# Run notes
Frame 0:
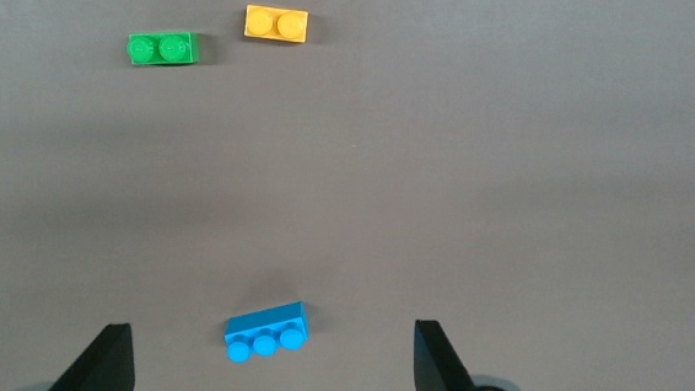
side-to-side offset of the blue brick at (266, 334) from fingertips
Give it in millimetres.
36 mm left.

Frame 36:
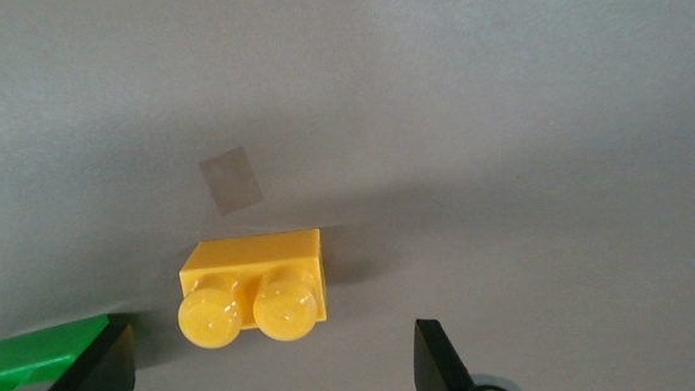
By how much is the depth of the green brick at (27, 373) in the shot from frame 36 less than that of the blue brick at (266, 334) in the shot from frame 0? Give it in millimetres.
334 mm.

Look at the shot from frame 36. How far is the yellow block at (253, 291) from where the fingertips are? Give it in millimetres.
Roughly 46 mm.

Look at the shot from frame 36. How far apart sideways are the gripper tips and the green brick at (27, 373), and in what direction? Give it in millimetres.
120 mm left.

